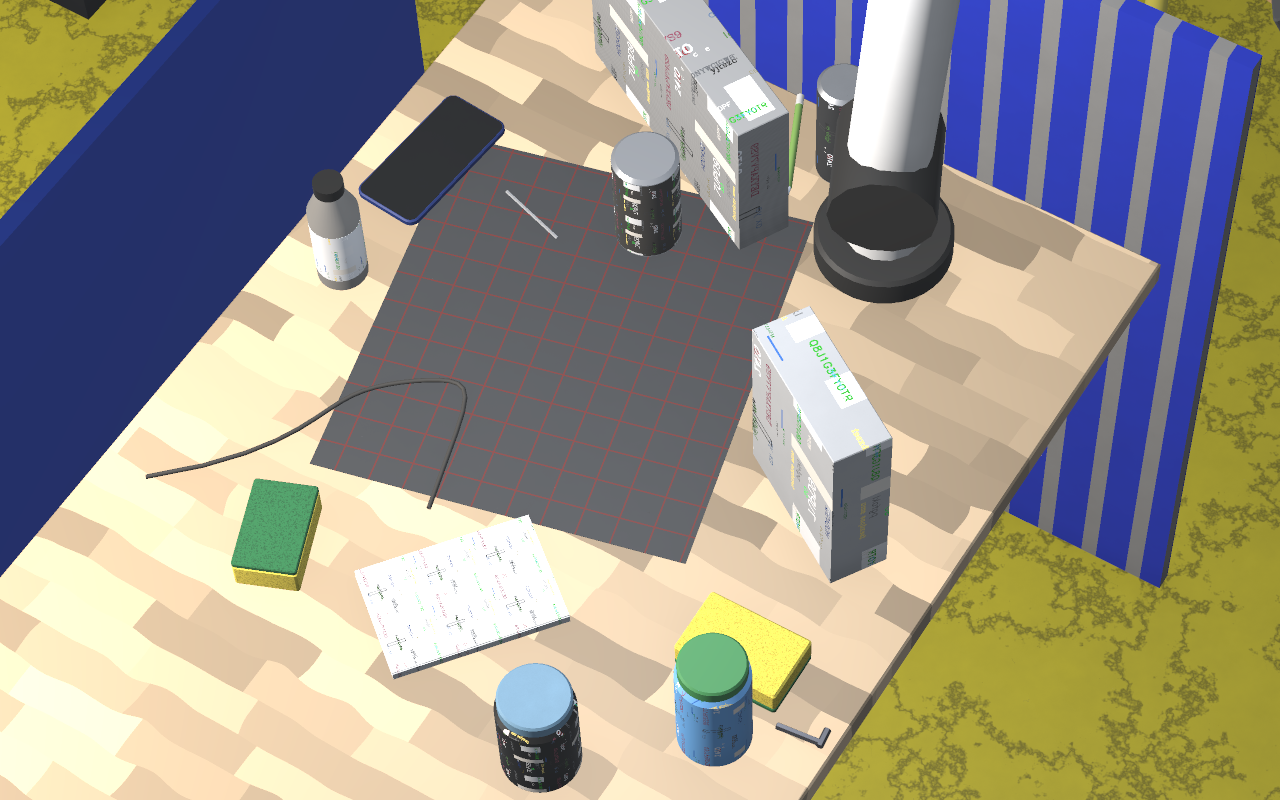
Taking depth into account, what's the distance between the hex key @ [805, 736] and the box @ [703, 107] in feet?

2.0

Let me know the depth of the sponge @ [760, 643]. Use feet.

10.2

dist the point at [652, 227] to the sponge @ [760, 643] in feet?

1.5

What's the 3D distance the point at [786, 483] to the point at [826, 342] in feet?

0.6

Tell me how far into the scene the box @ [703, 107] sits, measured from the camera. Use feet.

10.9

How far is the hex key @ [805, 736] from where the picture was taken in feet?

10.2

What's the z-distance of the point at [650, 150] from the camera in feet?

10.9

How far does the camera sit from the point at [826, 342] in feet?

10.1

